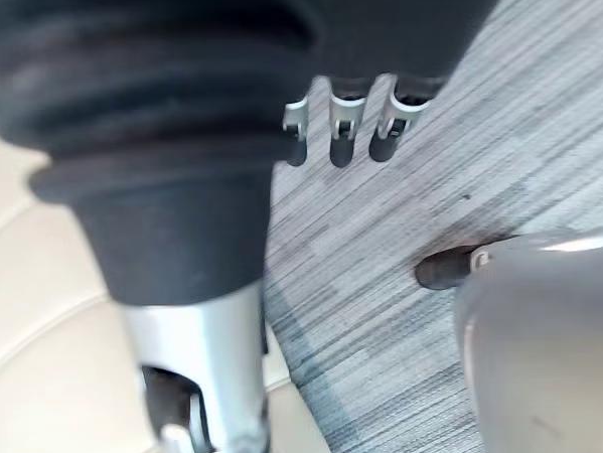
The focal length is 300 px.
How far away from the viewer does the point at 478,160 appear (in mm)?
525

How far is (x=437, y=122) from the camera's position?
1.841 feet

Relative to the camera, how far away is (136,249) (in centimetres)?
6.0

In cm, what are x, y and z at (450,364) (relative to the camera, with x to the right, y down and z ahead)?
(24.2, 22.5, 49.3)

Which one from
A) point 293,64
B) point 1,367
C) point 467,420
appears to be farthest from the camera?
point 467,420

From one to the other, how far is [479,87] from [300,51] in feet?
2.01

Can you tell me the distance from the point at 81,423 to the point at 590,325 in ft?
1.38

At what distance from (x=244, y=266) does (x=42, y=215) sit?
455mm

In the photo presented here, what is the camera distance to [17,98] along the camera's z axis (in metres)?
0.05

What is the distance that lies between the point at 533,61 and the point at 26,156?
800 millimetres

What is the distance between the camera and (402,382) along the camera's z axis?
1.685ft

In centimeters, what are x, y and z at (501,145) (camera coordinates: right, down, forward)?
(33.3, -13.5, 51.5)

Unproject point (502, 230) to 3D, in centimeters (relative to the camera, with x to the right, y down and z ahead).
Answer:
(32.5, 0.6, 49.7)

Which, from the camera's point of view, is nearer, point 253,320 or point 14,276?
point 253,320

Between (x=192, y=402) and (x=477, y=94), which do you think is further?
(x=477, y=94)

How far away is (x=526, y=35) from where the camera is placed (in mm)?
527

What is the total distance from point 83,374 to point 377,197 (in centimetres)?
50.9

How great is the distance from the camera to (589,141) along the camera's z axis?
1.548ft

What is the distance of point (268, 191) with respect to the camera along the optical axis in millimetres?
65

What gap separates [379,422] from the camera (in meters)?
0.52

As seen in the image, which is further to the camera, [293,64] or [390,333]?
[390,333]

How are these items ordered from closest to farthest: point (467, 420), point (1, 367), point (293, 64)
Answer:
point (293, 64)
point (1, 367)
point (467, 420)

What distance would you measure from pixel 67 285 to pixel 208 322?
0.39 metres
